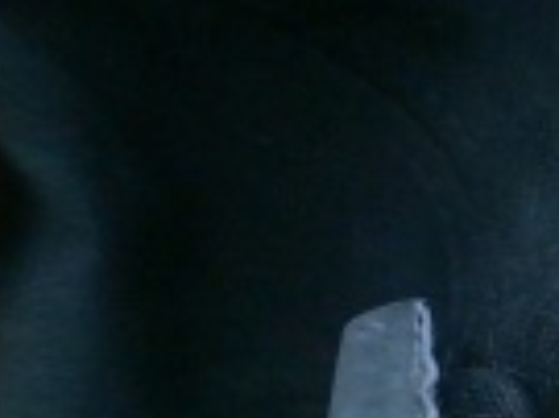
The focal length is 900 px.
[request] Camera-to-point (105,167) range? Round it.
[reply] about 13 cm
[request] How far off is point (486,188) from whoever took this picture? Round it.
[reply] about 12 cm
[request] Please determine how far apart point (482,324) and point (204,126) are. Round it.
[reply] about 5 cm
[request] How much distance separates the camera from point (519,341)? Round it.
[reply] about 10 cm
[request] Looking at this photo, what's the depth of point (482,324)? Round it.
[reply] about 11 cm
